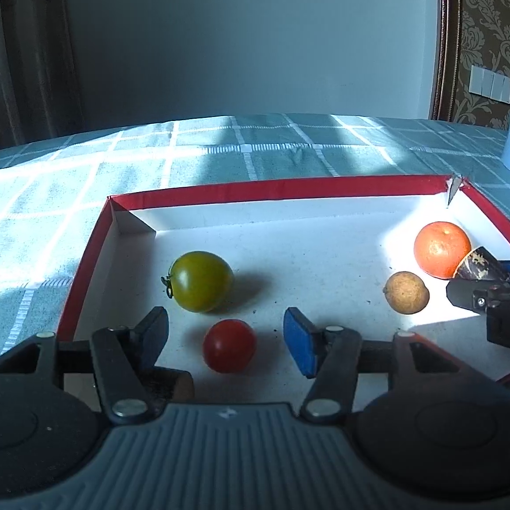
The green tomato at [200, 281]: how wide?

3.4 cm

I'd like the distance from the camera to the green tomato at [200, 281].

17.0 cm

i need the depth for the red tomato at [228, 345]

14.2 cm

distance camera the tray

25.1 cm

